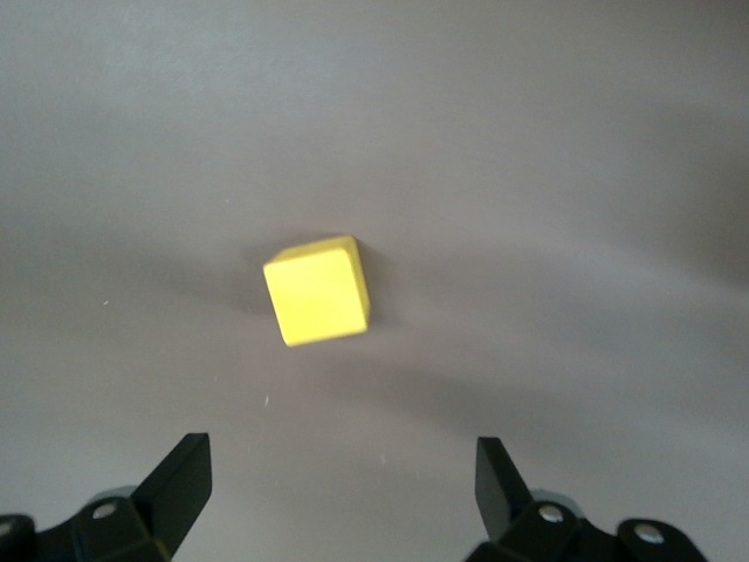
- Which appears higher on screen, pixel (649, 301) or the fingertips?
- Pixel (649, 301) is higher in the frame.
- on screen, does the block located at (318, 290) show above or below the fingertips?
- In the picture, the block located at (318, 290) is above the fingertips.
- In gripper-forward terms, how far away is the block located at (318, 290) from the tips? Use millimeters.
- It's 98 millimeters.
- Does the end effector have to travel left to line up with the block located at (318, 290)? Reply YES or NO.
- YES
